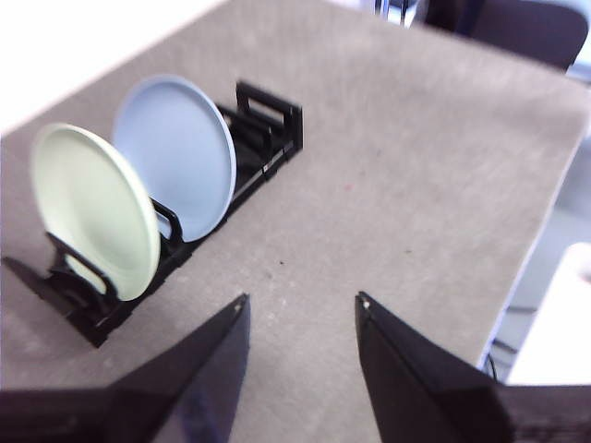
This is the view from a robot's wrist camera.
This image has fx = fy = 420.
**Question:** Find the distance between the rack at (267, 115) and the camera.
A. 635 mm B. 356 mm
**Answer:** A

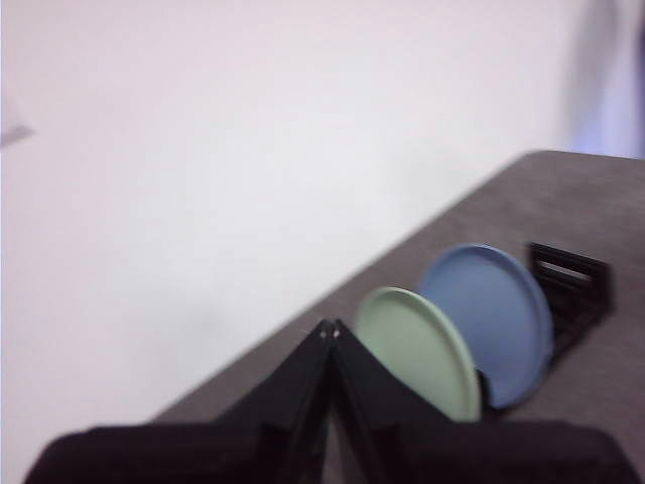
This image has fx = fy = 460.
**Question:** Find the distance between the green plate at (422, 351) and the camera.
A. 517 mm B. 741 mm
**Answer:** A

